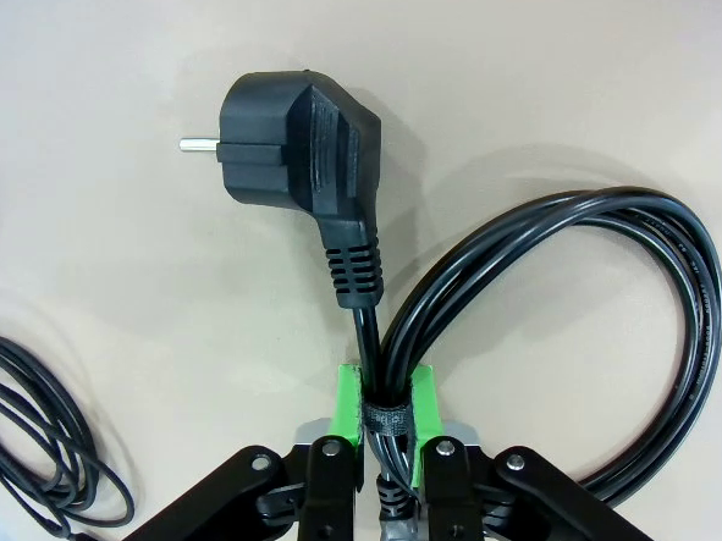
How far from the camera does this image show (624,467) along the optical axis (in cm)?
15.7

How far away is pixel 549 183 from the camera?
12.9 cm

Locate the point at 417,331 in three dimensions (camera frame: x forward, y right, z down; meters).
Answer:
(0.131, 0.017, 0.018)

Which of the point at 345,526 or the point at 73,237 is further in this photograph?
the point at 73,237

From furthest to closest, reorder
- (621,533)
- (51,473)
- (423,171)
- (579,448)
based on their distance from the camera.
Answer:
(51,473)
(579,448)
(423,171)
(621,533)

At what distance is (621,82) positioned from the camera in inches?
4.53

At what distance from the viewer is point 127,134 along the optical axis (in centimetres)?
13.3

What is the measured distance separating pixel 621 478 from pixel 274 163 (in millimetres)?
186

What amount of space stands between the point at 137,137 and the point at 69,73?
4.2cm

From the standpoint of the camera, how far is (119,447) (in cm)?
18.2

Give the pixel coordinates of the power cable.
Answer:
(302, 131)

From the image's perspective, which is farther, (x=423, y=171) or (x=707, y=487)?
(x=707, y=487)

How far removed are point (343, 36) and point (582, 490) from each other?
13.5cm

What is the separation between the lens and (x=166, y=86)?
12.7 centimetres

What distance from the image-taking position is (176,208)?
0.140m

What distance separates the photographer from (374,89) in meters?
0.124

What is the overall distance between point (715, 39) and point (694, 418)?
0.151 meters

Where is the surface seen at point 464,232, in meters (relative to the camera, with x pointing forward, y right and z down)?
(0.136, 0.033, -0.012)
